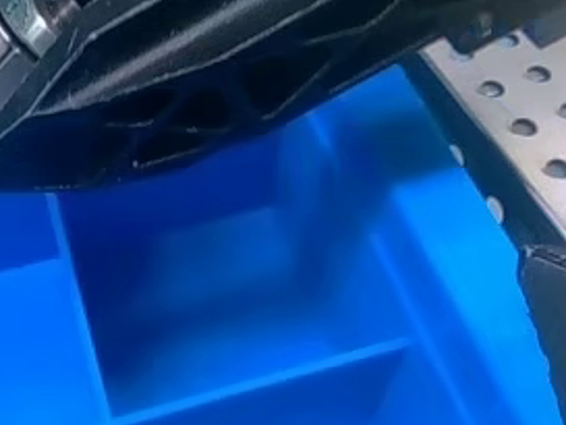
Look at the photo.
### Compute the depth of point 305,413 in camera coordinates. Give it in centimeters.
Depth: 15.3 centimeters.

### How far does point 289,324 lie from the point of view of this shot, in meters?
I'd say 0.179 meters.

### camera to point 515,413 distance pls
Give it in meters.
It's about 0.121 meters away.

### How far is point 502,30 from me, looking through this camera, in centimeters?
Point 502,30 sits about 11.6 centimeters away.

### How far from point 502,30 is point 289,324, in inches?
That's roughly 3.3 inches.

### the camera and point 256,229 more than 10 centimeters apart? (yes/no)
yes

